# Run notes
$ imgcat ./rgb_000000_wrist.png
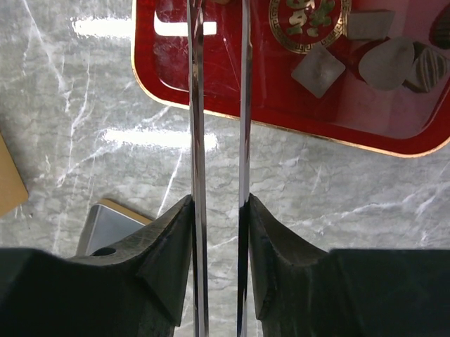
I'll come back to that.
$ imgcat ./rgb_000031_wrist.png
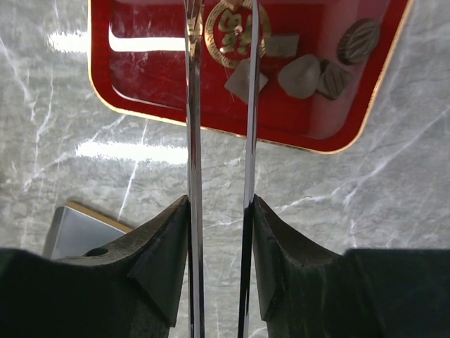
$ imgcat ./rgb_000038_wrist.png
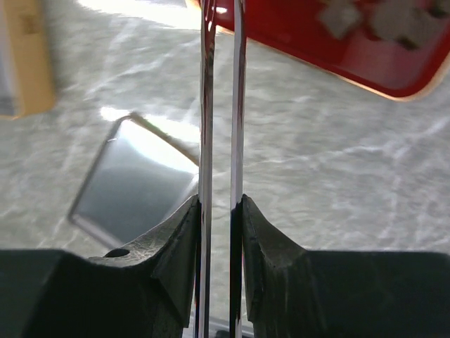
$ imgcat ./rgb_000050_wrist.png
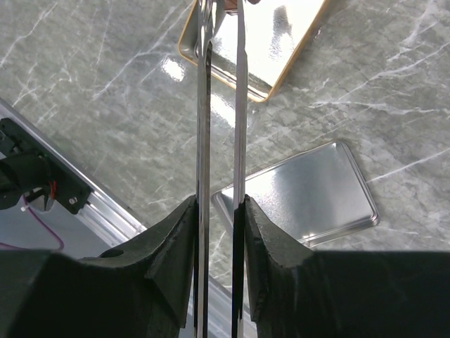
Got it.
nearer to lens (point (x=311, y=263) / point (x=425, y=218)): point (x=311, y=263)
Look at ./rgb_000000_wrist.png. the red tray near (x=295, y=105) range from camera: 0.22 m
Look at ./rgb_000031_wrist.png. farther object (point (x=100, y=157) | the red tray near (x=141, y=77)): point (x=100, y=157)
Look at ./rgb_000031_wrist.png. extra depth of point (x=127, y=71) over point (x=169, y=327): 0.15 m
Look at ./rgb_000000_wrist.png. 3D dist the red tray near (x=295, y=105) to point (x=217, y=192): 0.11 m
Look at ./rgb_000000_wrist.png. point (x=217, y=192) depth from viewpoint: 0.27 m
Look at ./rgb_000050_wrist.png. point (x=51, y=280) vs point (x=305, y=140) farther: point (x=305, y=140)
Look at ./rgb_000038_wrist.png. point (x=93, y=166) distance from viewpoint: 0.36 m
